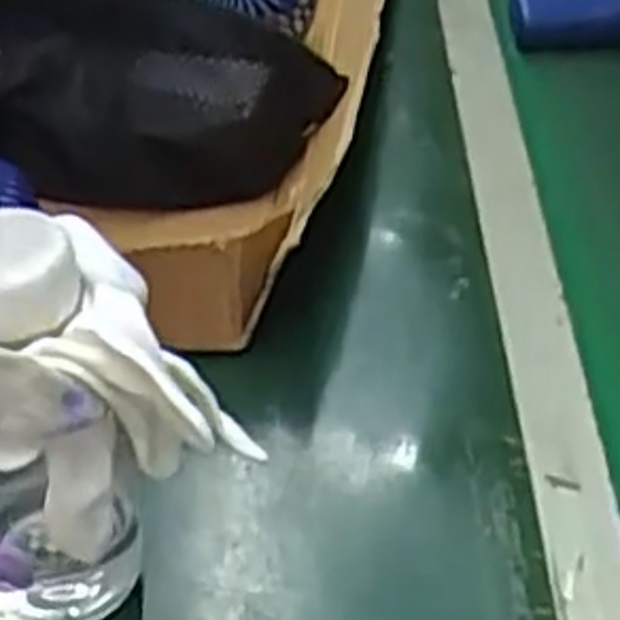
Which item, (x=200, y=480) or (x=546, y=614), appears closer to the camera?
(x=546, y=614)

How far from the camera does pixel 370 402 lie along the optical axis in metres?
0.54

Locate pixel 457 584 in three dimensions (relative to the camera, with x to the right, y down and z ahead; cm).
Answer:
(5.1, 9.6, 45.2)

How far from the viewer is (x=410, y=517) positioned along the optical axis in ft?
1.58

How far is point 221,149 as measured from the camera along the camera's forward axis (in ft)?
2.02

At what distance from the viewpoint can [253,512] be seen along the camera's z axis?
48.6 centimetres

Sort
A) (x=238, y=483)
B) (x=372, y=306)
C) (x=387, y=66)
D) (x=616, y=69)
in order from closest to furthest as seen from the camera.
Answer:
(x=238, y=483), (x=372, y=306), (x=387, y=66), (x=616, y=69)

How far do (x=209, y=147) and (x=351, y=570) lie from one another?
0.774 feet

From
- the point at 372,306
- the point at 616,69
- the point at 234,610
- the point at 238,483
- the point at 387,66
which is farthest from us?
the point at 616,69

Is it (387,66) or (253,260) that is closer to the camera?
(253,260)

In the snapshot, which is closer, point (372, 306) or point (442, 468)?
point (442, 468)

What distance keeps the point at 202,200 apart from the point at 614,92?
1.067 ft

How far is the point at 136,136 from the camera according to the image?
61.2cm

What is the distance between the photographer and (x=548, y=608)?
0.45 meters

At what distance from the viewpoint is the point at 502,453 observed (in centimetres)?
50.2

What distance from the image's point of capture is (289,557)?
18.40 inches

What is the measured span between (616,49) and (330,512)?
44.3 cm

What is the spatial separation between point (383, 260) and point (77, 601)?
246 millimetres

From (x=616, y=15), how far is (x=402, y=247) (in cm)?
27.2

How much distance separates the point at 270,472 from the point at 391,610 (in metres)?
0.08

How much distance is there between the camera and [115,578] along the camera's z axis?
1.540 feet

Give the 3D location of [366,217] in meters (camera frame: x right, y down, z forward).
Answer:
(0.026, -0.044, 0.625)

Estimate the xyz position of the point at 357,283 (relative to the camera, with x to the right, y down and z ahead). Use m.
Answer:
(0.022, -0.012, 0.613)
